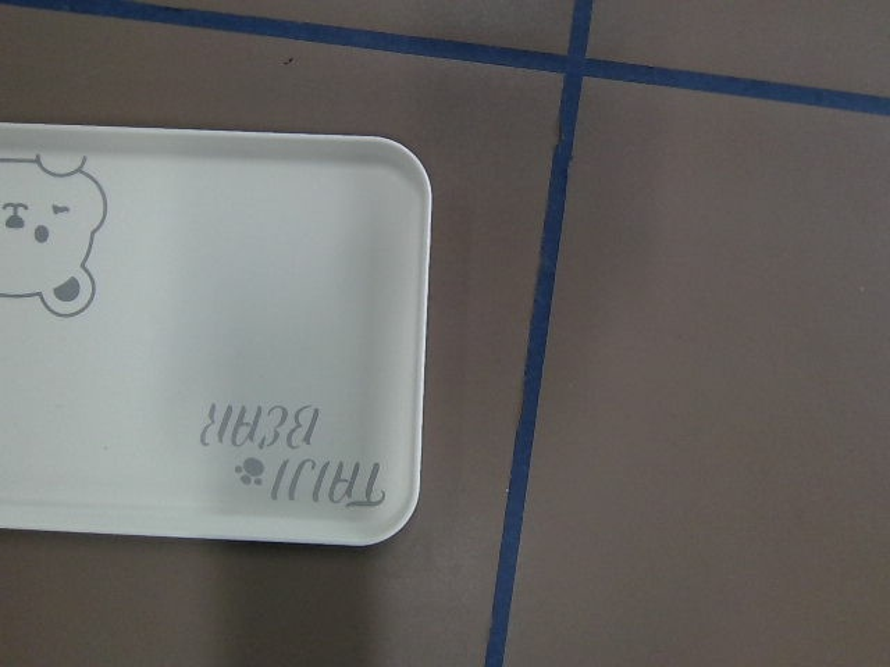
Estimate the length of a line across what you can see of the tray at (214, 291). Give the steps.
True span ~ 22.5 cm
Edges: (201, 537), (216, 133)
Apparent span = sqrt((216 - 201)**2 + (537 - 133)**2) = 404 px
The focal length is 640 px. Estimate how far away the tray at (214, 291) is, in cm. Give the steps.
Distance = focal length * true span / apparent span = 640 * 22.5 / 404 = 35.6 cm
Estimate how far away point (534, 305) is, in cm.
36.1
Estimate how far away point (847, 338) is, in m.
0.36
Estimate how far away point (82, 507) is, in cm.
36.1
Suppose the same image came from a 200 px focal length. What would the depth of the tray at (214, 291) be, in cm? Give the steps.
Distance = focal length * true span / apparent span = 200 * 22.5 / 404 = 11.1 cm
